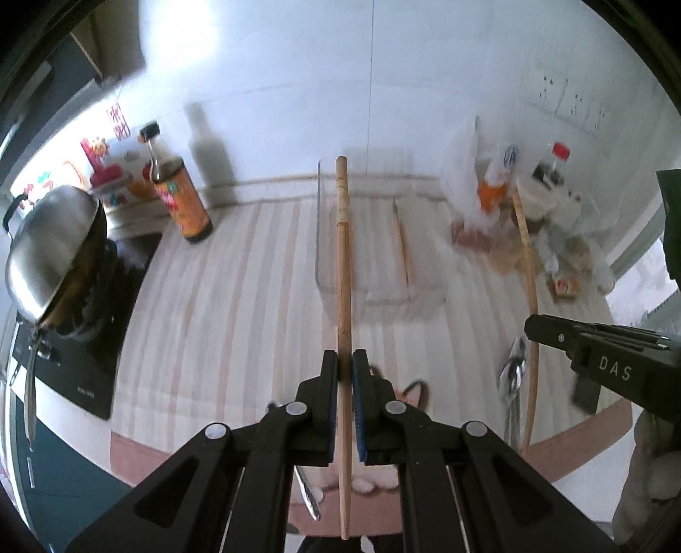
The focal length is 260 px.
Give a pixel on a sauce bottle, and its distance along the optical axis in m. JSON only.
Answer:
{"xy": [181, 200], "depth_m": 0.344}

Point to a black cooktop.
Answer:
[81,362]

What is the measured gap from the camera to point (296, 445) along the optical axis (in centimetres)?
6.4

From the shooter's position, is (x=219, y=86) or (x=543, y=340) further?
(x=219, y=86)

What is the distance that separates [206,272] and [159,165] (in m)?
0.195

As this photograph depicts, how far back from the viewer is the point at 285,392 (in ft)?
0.928

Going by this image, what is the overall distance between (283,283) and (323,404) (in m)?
0.302

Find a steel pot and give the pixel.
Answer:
(55, 251)

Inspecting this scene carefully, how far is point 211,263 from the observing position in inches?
15.37

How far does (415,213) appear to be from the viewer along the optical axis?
0.448 metres

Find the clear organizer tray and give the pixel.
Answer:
(383, 298)

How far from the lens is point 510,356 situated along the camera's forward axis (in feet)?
0.973

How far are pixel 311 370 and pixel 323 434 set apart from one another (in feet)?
0.788

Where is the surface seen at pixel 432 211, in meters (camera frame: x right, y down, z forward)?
(0.173, -0.144, 0.453)

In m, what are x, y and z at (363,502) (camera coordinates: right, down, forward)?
(0.024, 0.235, 0.209)

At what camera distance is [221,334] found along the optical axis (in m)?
0.323

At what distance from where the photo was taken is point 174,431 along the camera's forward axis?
0.244 metres

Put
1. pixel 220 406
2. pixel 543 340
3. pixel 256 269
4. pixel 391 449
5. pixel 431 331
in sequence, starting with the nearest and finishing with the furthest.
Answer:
1. pixel 391 449
2. pixel 543 340
3. pixel 220 406
4. pixel 431 331
5. pixel 256 269

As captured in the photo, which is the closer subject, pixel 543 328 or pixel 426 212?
pixel 543 328

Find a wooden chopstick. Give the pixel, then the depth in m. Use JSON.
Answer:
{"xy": [343, 255], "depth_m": 0.128}

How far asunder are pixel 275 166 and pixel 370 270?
25.2 centimetres

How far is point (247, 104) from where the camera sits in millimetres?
312
